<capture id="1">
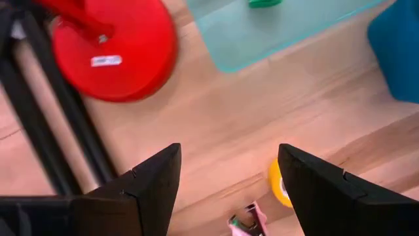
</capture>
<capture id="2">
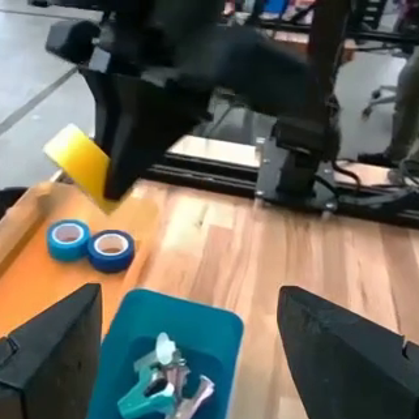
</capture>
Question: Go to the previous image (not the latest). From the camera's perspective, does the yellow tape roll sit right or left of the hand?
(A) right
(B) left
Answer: (A)

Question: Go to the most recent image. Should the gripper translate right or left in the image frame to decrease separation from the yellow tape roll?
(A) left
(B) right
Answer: (A)

